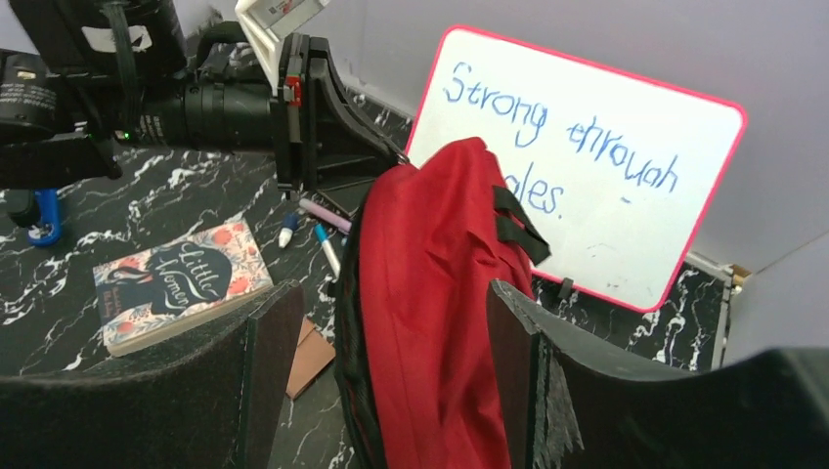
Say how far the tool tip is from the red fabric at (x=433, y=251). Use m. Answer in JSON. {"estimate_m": 0.092}
